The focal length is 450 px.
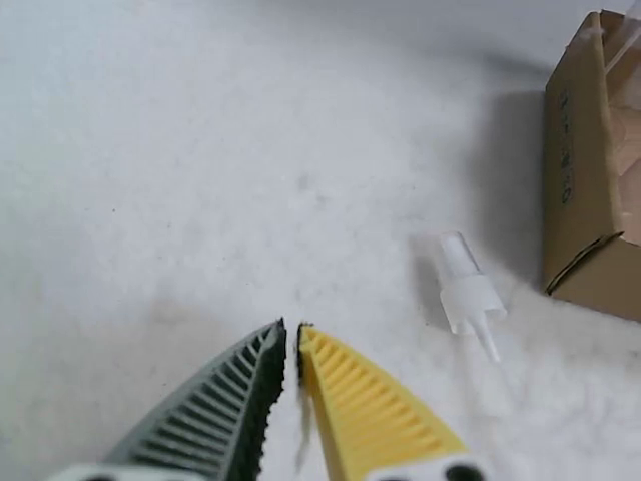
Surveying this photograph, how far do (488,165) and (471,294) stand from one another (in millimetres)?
85

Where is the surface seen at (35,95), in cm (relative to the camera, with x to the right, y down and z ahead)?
(-15.0, -7.6, 23.7)

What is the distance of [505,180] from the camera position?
242 millimetres

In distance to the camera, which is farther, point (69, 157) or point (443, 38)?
point (443, 38)

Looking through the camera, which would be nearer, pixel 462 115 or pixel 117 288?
pixel 117 288

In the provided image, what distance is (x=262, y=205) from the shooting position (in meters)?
0.216

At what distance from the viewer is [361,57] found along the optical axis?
283 millimetres

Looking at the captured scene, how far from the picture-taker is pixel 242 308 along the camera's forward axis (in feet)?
0.618

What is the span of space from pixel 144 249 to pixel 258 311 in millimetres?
58

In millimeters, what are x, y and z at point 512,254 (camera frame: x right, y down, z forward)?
(91, 6, 218)

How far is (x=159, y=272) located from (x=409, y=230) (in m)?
0.115

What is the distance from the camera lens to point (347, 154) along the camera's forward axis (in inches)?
9.42

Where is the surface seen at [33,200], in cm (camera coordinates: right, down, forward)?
(-13.0, -1.8, 20.4)

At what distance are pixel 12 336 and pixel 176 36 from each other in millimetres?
192

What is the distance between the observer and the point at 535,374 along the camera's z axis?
0.187m

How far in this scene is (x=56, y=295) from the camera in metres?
0.182

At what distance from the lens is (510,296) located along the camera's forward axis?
0.206 metres

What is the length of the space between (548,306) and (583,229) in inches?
1.61

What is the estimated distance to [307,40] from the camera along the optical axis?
28.7cm

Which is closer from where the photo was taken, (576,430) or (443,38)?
(576,430)

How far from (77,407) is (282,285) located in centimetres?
8.8
